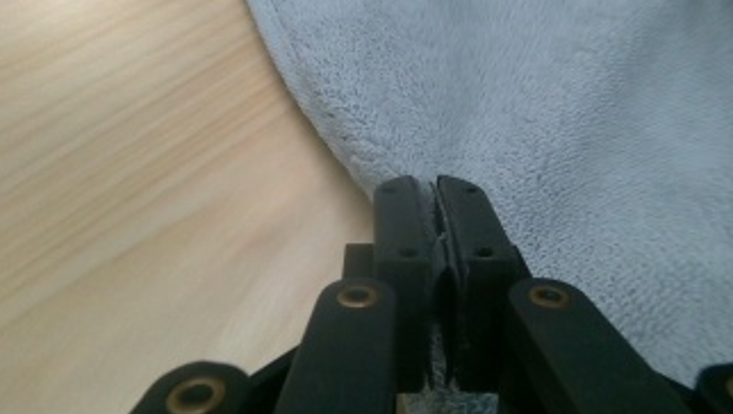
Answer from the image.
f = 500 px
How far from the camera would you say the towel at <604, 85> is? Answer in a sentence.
The towel at <604, 85> is at a depth of 0.165 m.

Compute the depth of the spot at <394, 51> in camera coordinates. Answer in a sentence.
The camera is separated from the spot at <394, 51> by 0.151 m.

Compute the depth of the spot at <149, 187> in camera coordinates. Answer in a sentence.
The spot at <149, 187> is at a depth of 0.124 m.

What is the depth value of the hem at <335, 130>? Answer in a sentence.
The hem at <335, 130> lies at roughly 0.126 m from the camera.

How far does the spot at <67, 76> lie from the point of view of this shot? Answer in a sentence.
From where the picture was taken, the spot at <67, 76> is about 0.134 m away.

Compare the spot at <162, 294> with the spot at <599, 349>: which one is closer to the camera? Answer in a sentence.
In the depth comparison of the spot at <162, 294> and the spot at <599, 349>, the closer one is the spot at <599, 349>.

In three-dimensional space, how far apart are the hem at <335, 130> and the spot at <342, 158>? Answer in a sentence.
In the real scene, the hem at <335, 130> and the spot at <342, 158> are separated by 0.008 m, point to point.

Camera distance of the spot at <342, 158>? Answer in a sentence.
The spot at <342, 158> has a depth from the camera of 0.124 m.

